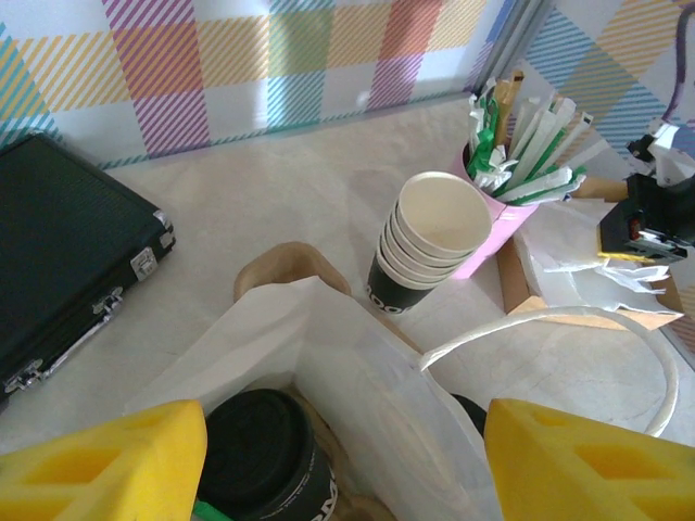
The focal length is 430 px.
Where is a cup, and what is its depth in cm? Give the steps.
Position in the image: (442, 216)
Opposite edges: (408, 180), (476, 248)
Span in the image = √((476 - 408)² + (248 - 180)²) = 96 px
Physical span ≈ 8.6 cm
Distance = focal length · physical span / span in the image = 430 · 8.6 / 96 = 38.5 cm
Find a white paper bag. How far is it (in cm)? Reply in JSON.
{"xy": [411, 442], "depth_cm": 27.1}
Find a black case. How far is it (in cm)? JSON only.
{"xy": [80, 238], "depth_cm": 42.4}
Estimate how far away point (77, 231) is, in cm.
42.7
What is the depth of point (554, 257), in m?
0.557
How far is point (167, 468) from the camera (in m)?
0.076
